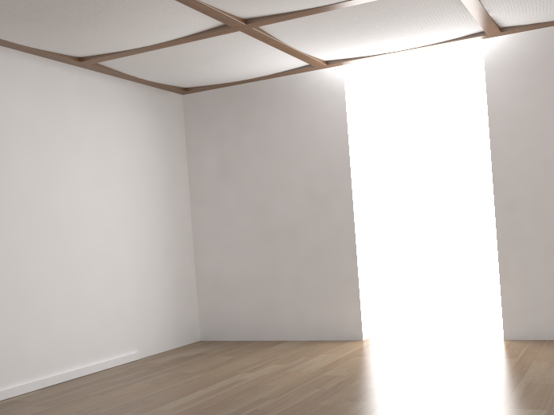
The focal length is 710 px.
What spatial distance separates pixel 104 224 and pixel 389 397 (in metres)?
2.93

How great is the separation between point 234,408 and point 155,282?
257 cm

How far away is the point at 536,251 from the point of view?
5567 millimetres

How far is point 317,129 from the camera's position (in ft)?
21.0

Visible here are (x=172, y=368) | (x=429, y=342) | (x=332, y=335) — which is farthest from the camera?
(x=332, y=335)

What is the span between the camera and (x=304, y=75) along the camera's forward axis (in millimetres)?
6472

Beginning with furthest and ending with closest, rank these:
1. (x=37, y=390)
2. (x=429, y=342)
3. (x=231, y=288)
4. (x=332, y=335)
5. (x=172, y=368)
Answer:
(x=231, y=288) > (x=332, y=335) > (x=429, y=342) > (x=172, y=368) > (x=37, y=390)

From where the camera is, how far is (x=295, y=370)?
16.4 feet

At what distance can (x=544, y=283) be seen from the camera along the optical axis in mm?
5537

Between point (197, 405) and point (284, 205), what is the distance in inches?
108

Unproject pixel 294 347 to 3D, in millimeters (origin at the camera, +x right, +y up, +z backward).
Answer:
(151, -1214, -6062)

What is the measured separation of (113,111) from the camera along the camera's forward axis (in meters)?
6.07

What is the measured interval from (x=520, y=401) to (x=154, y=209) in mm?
3811

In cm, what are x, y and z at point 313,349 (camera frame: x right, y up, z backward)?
(31, -119, -590)

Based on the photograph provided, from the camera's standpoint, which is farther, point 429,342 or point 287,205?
point 287,205

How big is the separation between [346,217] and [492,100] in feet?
5.12

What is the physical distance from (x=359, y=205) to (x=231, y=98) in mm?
1611

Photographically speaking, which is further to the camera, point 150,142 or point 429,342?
point 150,142

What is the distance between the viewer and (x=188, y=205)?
6969mm

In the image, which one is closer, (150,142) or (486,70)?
(486,70)

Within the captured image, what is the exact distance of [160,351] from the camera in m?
6.34

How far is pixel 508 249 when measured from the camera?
5663 mm

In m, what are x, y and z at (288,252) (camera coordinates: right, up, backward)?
(0.10, -0.41, -6.53)
